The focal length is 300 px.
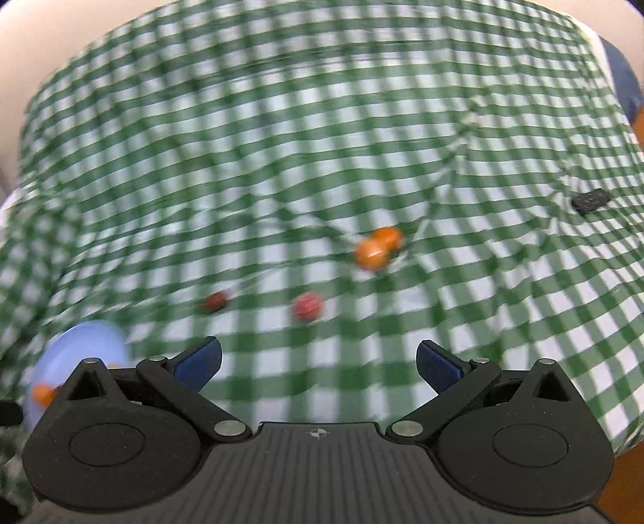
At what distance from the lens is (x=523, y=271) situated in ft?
1.059

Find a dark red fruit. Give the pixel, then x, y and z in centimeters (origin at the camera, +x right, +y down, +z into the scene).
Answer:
[215,301], at (-12.6, 4.0, 35.0)

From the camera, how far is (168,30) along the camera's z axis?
1.337 ft

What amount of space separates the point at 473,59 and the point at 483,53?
42mm

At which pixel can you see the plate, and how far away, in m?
(81, 346), 0.311 m

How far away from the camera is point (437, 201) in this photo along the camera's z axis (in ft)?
1.400

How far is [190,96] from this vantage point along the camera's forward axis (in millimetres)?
488

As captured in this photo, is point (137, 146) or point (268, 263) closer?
point (268, 263)

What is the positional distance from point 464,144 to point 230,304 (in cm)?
47.4

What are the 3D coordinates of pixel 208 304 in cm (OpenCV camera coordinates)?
(-13.7, 4.4, 35.0)

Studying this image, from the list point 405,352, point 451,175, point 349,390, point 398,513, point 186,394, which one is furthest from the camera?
point 451,175

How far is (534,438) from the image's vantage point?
0.043m

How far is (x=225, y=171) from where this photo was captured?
0.526 metres

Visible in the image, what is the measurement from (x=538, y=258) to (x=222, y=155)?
555 mm

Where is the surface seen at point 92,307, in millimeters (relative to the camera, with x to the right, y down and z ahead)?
(-360, 62, 374)

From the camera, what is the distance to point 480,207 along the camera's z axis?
1.388 ft

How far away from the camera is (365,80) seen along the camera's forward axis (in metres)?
0.505

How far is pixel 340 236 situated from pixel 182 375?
34.8 centimetres

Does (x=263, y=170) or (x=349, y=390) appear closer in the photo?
(x=349, y=390)
